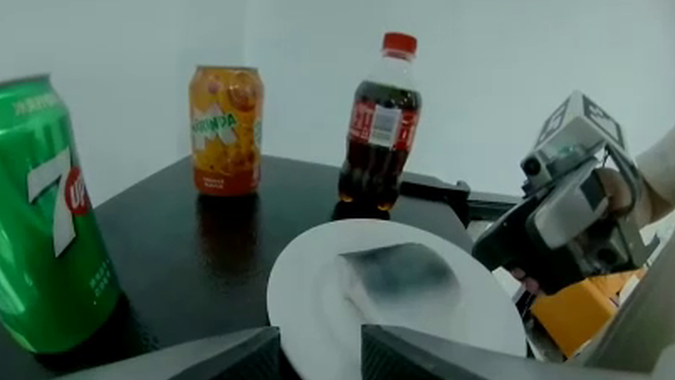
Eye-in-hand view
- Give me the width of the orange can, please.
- approx. 2.3 inches
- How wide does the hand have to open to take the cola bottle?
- approx. 2.2 inches
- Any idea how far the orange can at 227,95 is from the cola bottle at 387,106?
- approx. 5.0 inches
